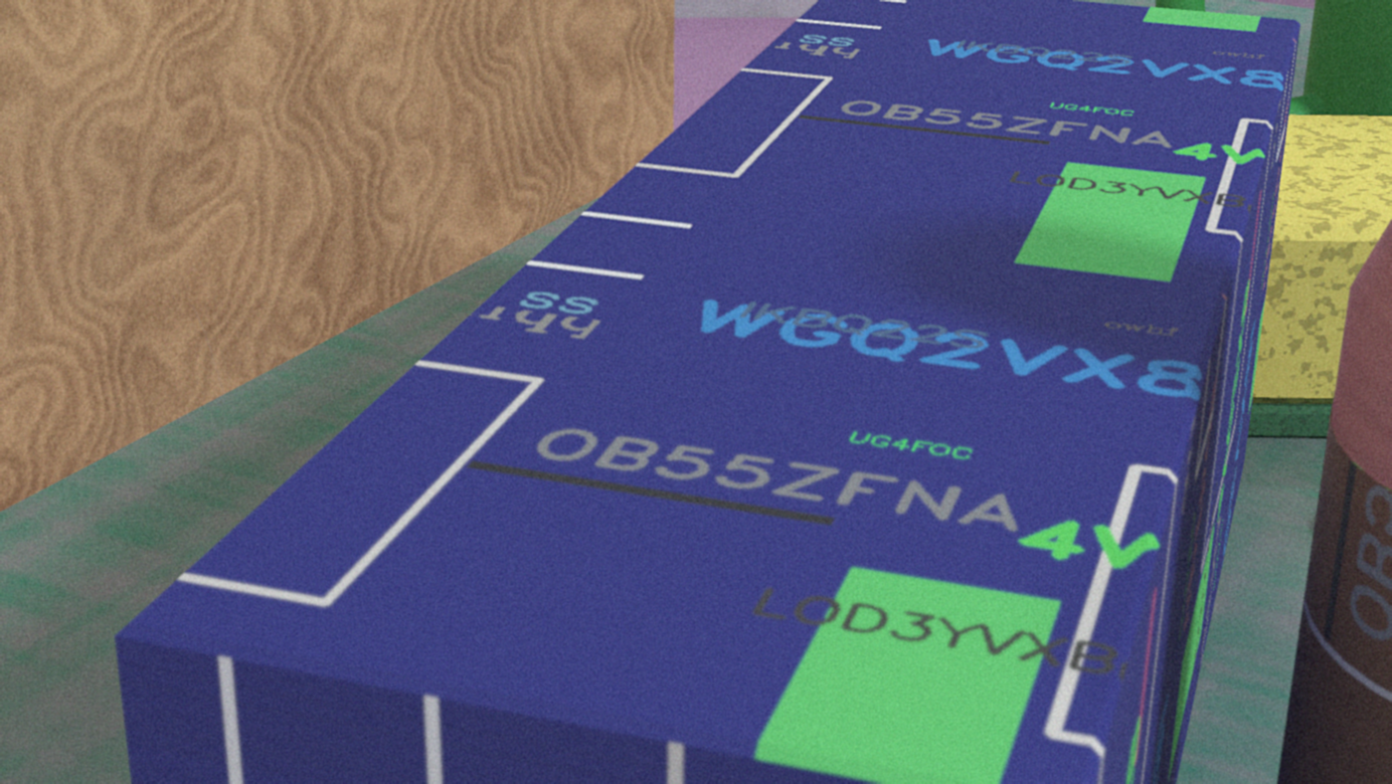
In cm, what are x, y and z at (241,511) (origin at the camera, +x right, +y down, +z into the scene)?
(-7.1, 1.9, 33.9)

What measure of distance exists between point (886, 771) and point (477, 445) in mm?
58

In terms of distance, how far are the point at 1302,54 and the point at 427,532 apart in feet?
1.525

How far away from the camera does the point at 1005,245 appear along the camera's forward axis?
23.7cm

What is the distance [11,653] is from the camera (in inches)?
11.81

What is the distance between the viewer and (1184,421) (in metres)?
0.196

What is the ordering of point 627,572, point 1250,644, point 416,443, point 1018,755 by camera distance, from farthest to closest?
point 1250,644
point 416,443
point 627,572
point 1018,755

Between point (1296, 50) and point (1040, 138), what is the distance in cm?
7.2

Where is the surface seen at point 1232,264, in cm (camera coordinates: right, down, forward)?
(5.8, -1.4, 23.4)

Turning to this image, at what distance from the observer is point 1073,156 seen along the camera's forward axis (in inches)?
10.43

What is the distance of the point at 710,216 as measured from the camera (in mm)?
244

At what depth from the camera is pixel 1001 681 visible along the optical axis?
15.5 cm

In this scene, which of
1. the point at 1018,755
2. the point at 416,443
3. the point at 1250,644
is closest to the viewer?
the point at 1018,755

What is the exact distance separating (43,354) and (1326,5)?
307 millimetres

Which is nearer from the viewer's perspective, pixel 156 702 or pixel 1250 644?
pixel 156 702

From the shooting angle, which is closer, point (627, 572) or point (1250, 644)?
point (627, 572)

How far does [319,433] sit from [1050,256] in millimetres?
167

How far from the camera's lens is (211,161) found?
56.5cm

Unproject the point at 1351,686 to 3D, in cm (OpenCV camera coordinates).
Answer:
(6.0, 2.7, 19.8)

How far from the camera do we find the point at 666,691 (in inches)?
6.05

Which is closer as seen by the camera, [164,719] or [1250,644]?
[164,719]

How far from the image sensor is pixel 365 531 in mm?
175

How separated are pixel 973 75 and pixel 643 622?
0.503 ft
